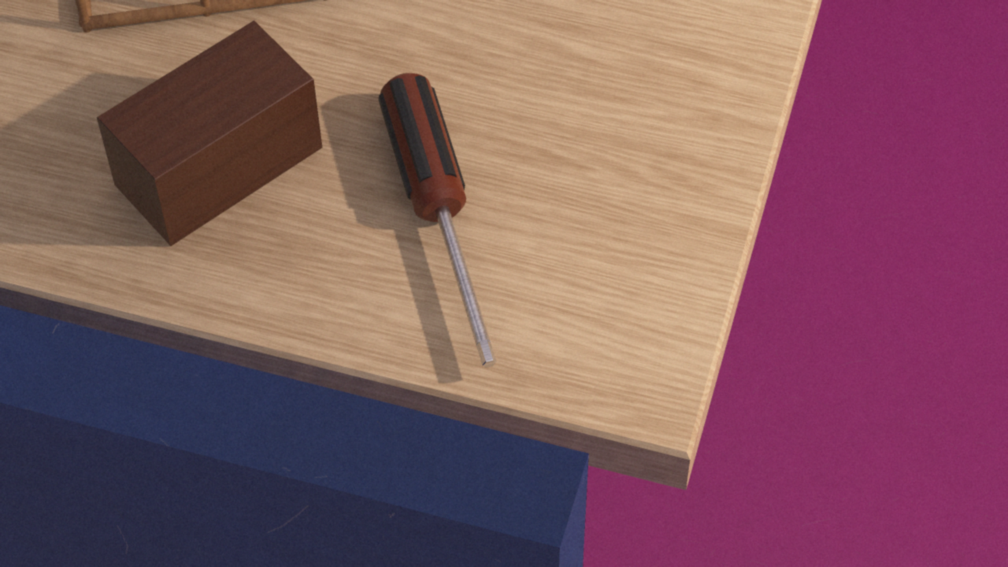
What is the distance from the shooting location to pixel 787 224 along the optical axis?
6.152 ft

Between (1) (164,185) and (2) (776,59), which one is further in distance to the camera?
(2) (776,59)

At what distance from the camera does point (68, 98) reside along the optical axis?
3.212 ft

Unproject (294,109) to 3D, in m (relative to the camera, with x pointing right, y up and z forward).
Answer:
(-0.089, 0.074, 0.928)

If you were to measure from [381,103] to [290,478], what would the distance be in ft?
1.875

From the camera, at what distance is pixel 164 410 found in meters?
0.404

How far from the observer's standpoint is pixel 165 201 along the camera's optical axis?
0.909 m

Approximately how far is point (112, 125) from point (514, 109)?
7.14 inches

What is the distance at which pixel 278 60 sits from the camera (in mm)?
927

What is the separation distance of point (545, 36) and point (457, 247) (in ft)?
0.440

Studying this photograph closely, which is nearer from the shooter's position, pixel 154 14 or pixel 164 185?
pixel 164 185

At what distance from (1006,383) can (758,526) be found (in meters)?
0.249

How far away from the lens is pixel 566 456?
399 mm

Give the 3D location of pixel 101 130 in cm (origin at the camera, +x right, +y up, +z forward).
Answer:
(-17.0, 6.5, 91.7)

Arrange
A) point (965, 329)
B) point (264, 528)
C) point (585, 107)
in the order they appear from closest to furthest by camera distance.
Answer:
1. point (264, 528)
2. point (585, 107)
3. point (965, 329)

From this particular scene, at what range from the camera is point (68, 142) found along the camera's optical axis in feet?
3.167

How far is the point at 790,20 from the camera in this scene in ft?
3.285
